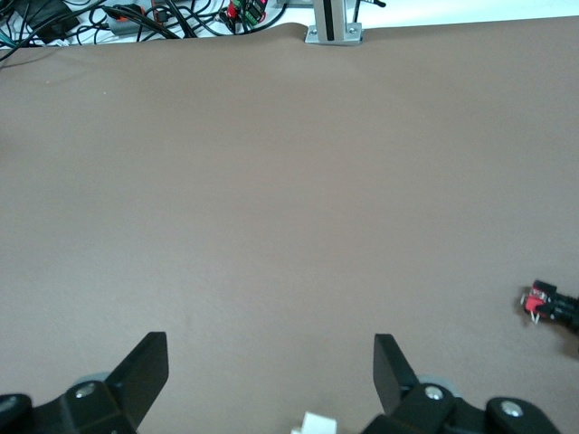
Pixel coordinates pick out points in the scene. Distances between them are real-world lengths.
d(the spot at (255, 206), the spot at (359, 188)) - 12 cm
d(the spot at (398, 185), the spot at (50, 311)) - 41 cm
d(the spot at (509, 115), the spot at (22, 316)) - 60 cm
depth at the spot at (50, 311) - 39 cm
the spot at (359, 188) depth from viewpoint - 39 cm
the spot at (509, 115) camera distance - 40 cm
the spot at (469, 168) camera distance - 38 cm
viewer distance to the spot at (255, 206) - 41 cm
